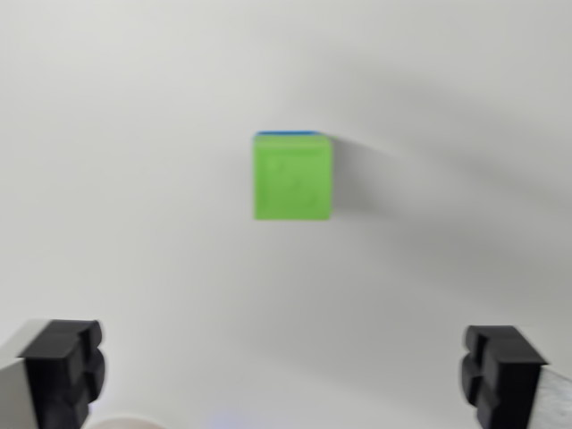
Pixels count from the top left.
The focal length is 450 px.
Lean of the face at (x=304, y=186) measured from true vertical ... 89°
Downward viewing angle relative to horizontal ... 74°
